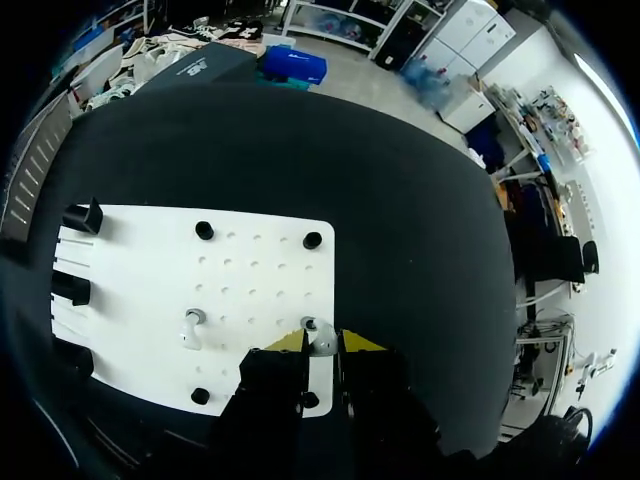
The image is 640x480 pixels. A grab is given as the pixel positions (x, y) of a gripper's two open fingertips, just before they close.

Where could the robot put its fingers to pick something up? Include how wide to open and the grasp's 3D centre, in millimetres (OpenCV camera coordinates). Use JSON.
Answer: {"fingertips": [[177, 331], [217, 322]], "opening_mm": 31, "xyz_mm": [-84, 50, 114]}

